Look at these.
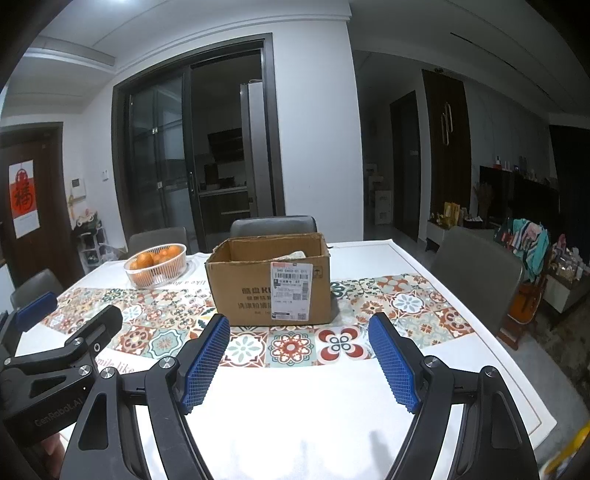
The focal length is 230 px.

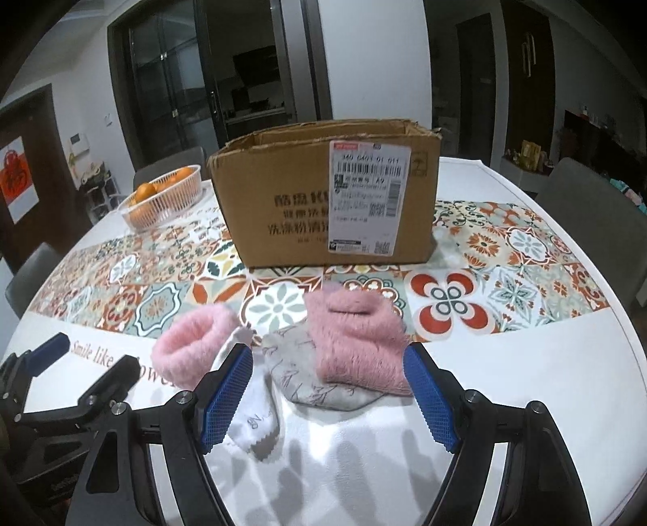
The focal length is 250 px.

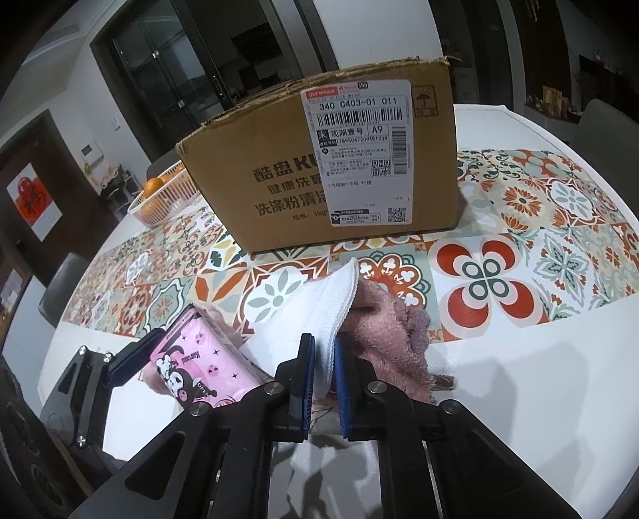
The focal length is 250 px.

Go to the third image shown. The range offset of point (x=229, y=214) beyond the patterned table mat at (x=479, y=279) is 6 cm.
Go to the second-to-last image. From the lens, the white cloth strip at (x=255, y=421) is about 15 cm away.
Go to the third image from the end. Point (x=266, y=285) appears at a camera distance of 41 cm.
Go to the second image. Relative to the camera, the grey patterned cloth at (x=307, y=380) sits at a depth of 17 cm.
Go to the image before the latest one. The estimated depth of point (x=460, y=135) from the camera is 267 cm.
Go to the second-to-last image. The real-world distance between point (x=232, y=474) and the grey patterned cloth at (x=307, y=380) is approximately 10 cm.
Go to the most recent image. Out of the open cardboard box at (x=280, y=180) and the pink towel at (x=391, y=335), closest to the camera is the pink towel.
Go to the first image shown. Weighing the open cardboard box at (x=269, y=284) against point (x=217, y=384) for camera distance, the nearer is point (x=217, y=384).
